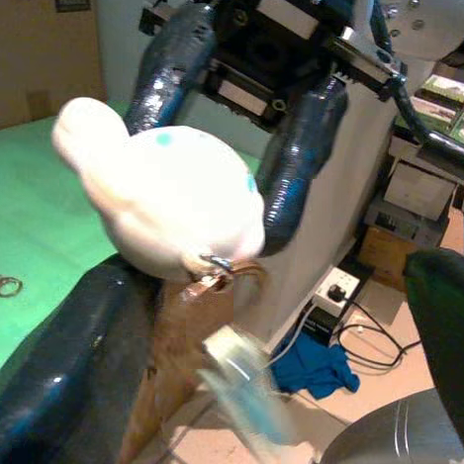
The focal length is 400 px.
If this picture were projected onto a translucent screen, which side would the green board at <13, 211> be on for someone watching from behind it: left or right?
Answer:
Right
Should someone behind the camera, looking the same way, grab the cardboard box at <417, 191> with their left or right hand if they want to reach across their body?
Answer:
Left
